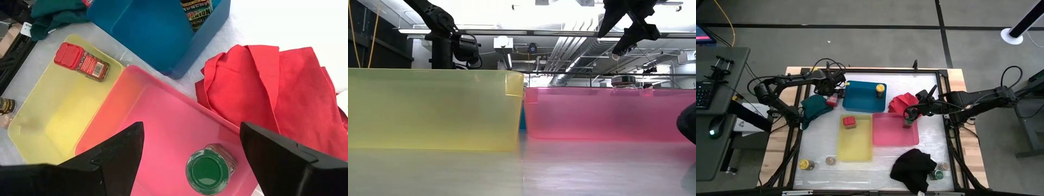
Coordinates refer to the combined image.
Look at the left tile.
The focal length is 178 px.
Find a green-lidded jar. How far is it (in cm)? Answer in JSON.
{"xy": [211, 168], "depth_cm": 17.6}
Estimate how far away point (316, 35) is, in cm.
27.4
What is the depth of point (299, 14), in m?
0.290
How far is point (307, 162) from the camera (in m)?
0.059
